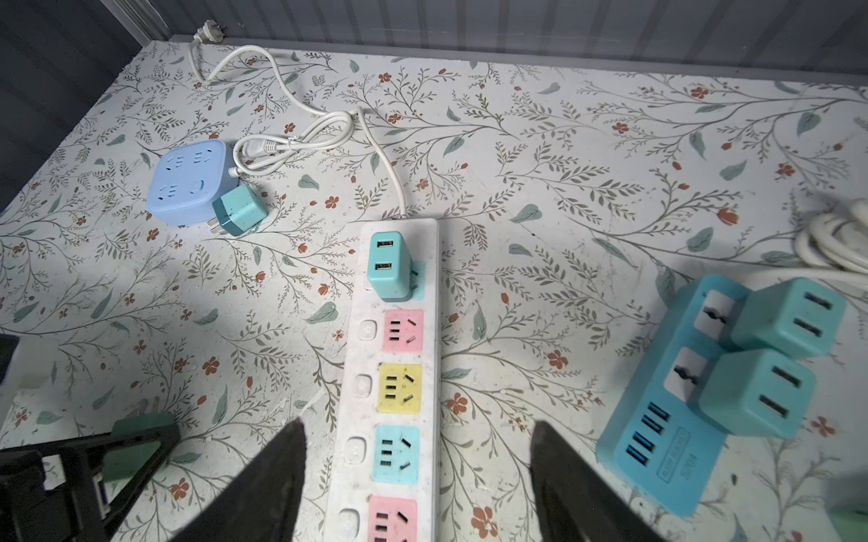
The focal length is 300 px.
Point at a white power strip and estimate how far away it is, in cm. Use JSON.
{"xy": [387, 445], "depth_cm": 22.4}
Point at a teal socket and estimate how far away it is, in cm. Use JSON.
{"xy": [757, 388], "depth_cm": 16.4}
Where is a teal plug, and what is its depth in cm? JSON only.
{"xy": [239, 209], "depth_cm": 33.8}
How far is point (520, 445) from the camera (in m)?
0.236
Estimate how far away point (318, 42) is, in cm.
51.4
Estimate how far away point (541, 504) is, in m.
0.087
